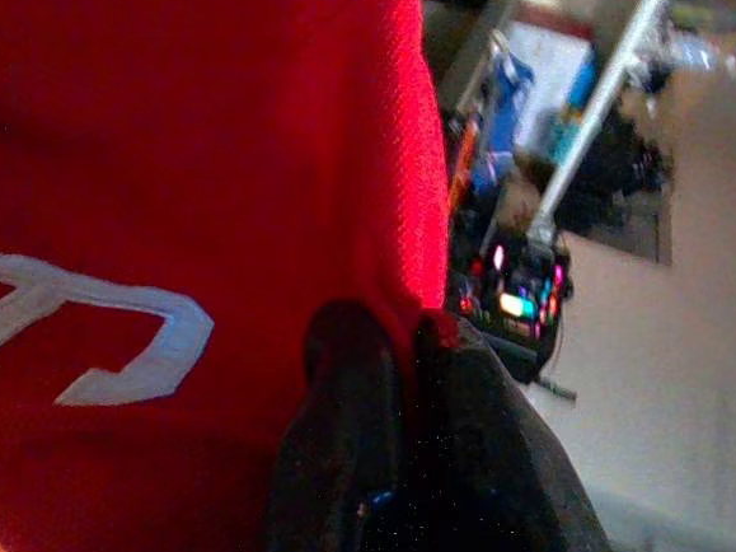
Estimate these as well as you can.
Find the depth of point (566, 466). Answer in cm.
About 6 cm.
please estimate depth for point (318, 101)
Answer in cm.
About 10 cm.
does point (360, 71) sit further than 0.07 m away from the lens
Yep.
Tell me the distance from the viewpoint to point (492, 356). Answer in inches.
About 3 in.
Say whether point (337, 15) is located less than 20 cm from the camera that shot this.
Yep.
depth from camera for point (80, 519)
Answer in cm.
About 9 cm.
